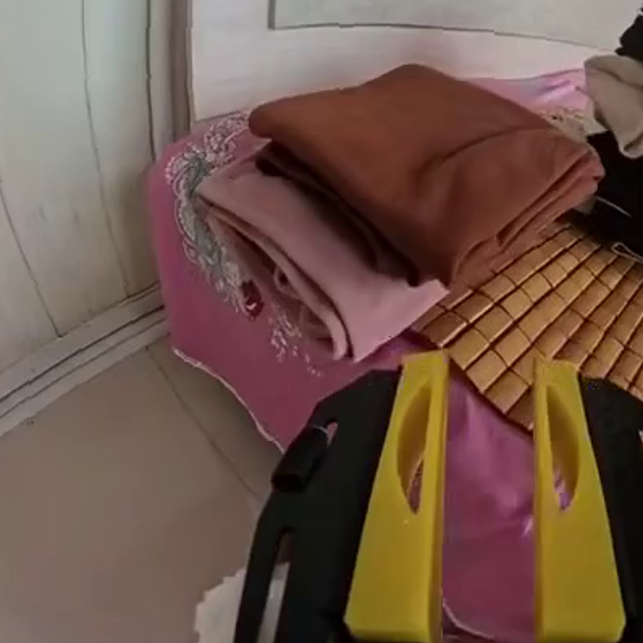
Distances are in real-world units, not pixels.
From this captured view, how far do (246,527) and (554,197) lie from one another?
70.4cm

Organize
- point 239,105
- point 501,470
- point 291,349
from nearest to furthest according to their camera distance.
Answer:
1. point 501,470
2. point 291,349
3. point 239,105

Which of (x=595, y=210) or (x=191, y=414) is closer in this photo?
(x=595, y=210)

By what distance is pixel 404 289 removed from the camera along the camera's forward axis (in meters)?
0.37

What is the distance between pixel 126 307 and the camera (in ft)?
3.31

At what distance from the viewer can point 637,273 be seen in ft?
1.56

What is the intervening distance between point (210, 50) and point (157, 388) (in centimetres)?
64.3

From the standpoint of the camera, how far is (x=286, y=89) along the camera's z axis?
679mm

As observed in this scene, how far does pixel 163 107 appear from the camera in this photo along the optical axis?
72.4 centimetres

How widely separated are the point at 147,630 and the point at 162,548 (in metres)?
0.14

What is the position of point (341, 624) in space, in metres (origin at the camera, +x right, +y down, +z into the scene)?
(0.000, 0.046, 0.063)

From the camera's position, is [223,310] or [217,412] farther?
[217,412]

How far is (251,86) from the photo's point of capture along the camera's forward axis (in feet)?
2.11

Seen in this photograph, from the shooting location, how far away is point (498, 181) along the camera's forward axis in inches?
13.65

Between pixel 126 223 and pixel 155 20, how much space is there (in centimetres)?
38.1

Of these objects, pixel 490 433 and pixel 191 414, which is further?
pixel 191 414

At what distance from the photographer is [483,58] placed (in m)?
0.87

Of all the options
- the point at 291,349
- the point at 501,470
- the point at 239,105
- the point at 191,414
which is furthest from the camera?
the point at 191,414

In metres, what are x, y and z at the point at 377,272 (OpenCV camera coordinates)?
(0.043, -0.039, 0.363)

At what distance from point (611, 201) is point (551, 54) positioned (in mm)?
808

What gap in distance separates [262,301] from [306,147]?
0.17 metres

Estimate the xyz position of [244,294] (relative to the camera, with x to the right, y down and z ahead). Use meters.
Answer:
(-0.083, -0.028, 0.504)

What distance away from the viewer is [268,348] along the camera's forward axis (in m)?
0.52
